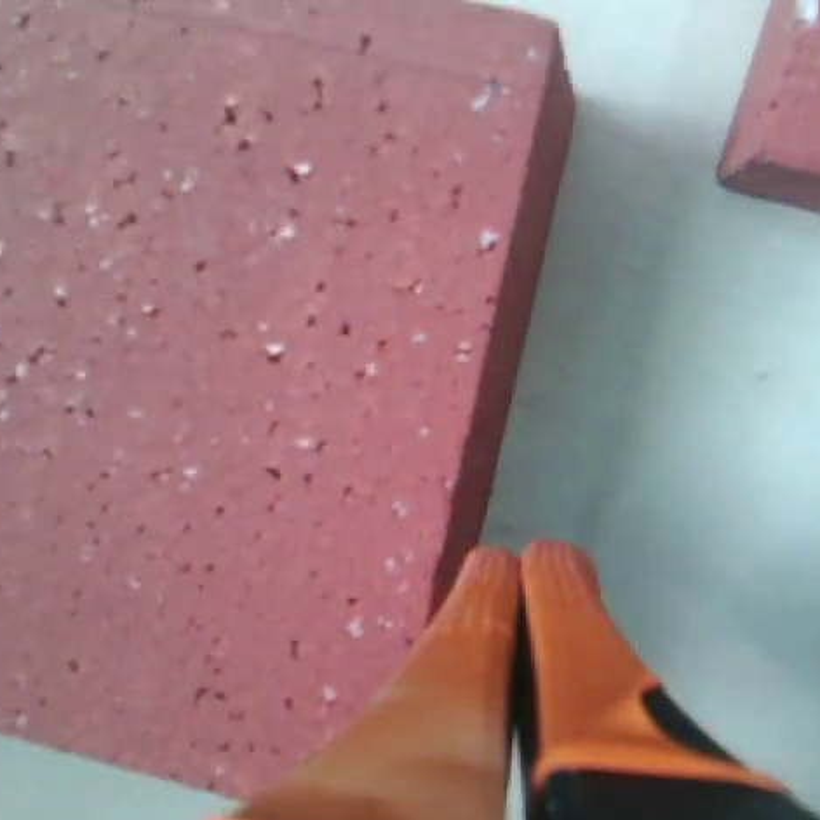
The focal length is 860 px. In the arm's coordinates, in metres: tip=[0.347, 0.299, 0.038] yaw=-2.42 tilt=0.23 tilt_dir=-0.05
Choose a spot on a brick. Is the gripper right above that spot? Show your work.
Brick: at (262, 216)
Spot straight below the gripper: (563, 495)
Offset right in the image: about -0.039 m
Offset up in the image: about 0.053 m
Image right, in the arm's axes = (cos(yaw), sin(yaw)) = (cos(-2.42), sin(-2.42)) = (-0.751, -0.661)
Image up, in the arm's axes = (-sin(yaw), cos(yaw)) = (0.661, -0.751)
Move = offset right * image right + offset up * image up = -0.039 * (-0.751, -0.661) + 0.053 * (0.661, -0.751) = (0.064, -0.014) m
Goal = tip + move = (0.347, 0.299) + (0.064, -0.014) = (0.411, 0.285) m
Distance to move = sqrt(0.064^2 + (-0.014)^2) = 0.066 m
Lined up (within 0.02 m)? 0.066 >= 0.02, so no
